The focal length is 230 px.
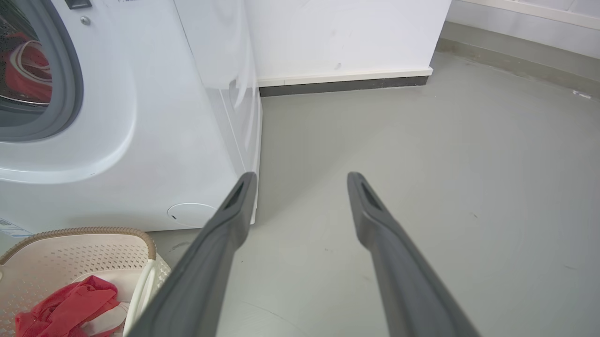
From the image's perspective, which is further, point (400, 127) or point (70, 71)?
point (400, 127)

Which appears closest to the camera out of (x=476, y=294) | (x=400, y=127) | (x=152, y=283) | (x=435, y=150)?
(x=152, y=283)

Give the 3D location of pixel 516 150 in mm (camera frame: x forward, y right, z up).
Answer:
(700, 681, 46)

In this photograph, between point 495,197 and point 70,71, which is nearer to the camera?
point 70,71

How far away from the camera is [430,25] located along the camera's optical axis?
0.78 metres

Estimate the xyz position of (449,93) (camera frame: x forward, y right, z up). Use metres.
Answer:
(0.908, 0.601, 0.286)

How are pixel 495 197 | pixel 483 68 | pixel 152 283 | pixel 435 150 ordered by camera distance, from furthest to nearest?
pixel 483 68
pixel 435 150
pixel 495 197
pixel 152 283

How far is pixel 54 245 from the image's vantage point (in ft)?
1.37

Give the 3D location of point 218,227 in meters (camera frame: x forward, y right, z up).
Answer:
(0.080, -0.028, -0.022)

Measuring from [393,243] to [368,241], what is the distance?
0.045 ft

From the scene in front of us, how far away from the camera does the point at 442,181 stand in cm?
63.5

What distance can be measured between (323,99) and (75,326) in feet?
2.94

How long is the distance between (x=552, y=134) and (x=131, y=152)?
1.18 m

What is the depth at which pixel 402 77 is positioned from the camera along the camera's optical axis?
91.2cm

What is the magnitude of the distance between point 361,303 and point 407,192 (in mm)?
310

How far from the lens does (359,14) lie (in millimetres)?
745

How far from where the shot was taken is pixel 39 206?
16.84 inches

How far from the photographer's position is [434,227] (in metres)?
0.55

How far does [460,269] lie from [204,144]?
0.56m

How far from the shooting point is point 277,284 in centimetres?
47.8

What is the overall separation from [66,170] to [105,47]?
26.1 centimetres

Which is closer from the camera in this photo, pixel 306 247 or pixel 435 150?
pixel 306 247

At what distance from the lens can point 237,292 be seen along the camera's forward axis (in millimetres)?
471
